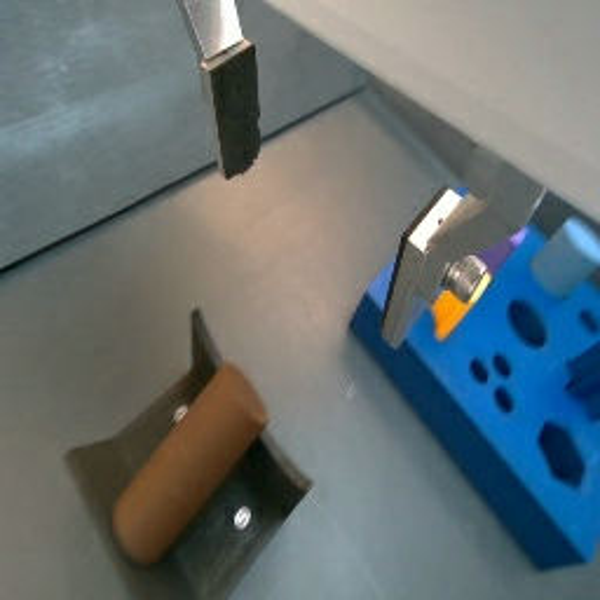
* **distance from camera to the spot at (172,549):** 10 inches.
* **nearer to lens (the spot at (507,291) / the spot at (33,348)):** The spot at (33,348).
* **the spot at (256,350) camera distance:** 13 inches.
